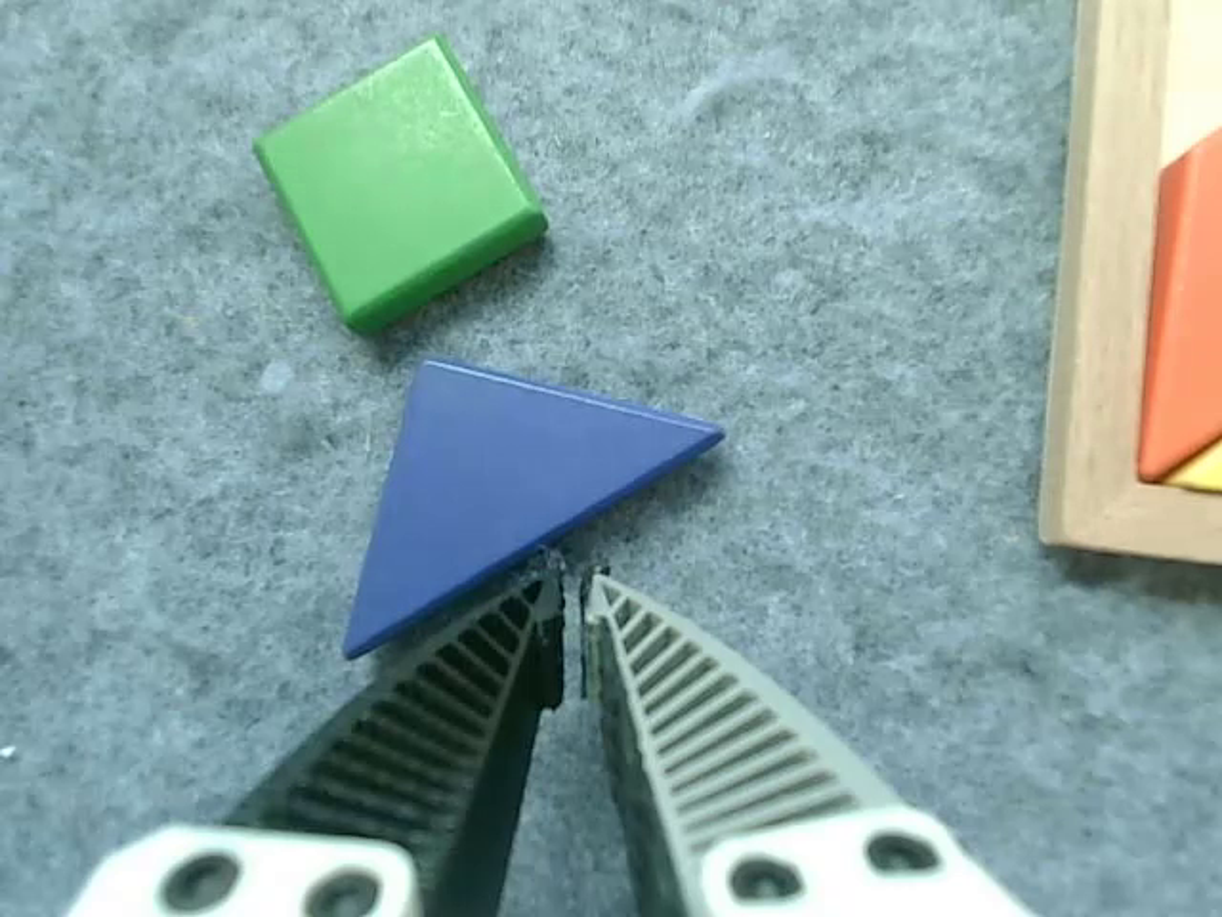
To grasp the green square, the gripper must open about 0.035 m.
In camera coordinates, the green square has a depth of 0.134 m.
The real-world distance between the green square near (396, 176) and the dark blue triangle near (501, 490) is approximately 0.052 m.
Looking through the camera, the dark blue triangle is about 0.127 m away.
